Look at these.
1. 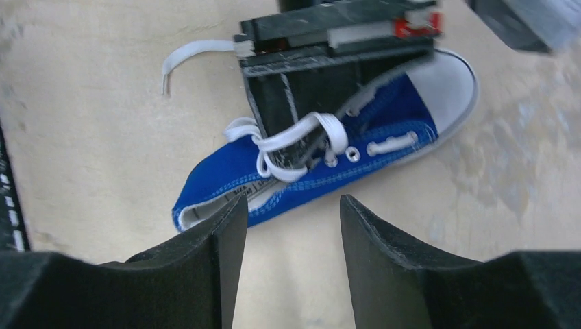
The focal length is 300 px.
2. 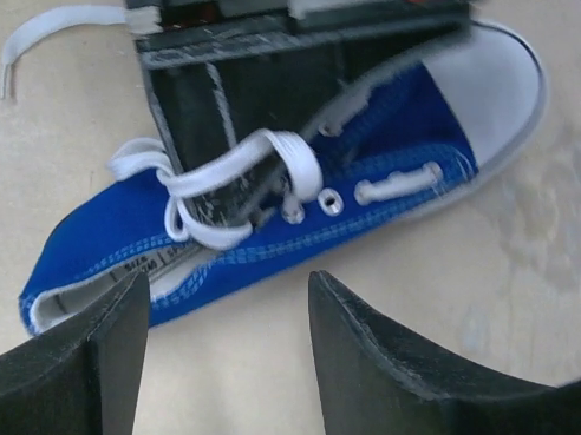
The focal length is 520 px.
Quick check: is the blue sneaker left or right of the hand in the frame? Right.
